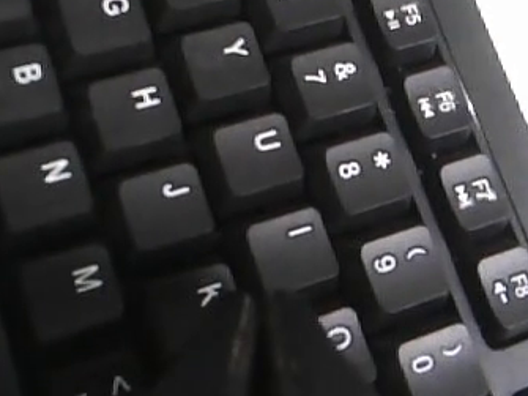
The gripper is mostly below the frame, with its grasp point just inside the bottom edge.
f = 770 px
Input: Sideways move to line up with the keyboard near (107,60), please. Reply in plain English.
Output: 0.027 metres left, roughly.
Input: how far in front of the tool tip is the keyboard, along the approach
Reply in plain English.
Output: Something like 0.040 metres.
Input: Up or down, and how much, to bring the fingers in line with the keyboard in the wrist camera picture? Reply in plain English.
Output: A correction of 0.043 metres up.
